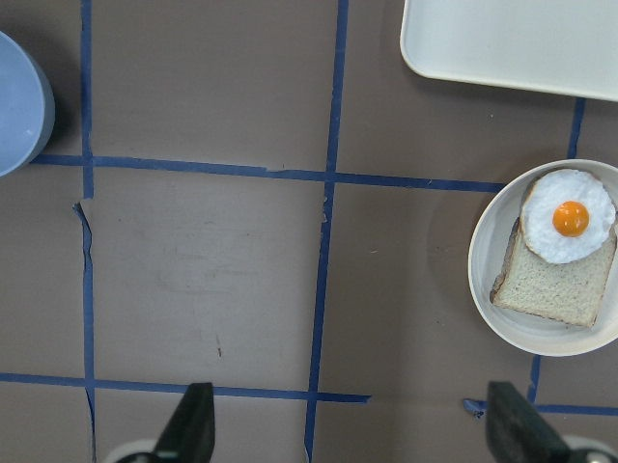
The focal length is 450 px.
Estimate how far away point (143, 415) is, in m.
0.48
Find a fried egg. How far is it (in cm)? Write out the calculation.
Position in the image: (567, 209)
Edge pixels: (542, 177), (588, 254)
Span in the image = √((588 - 542)² + (254 - 177)²) = 90 px
True span ≈ 9.0 cm
Depth = focal length × true span / span in the image = 450 × 9.0 / 90 = 45.0 cm
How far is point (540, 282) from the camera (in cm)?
44.5
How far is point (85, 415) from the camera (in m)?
0.48
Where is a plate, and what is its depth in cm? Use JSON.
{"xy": [537, 335], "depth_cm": 46.2}
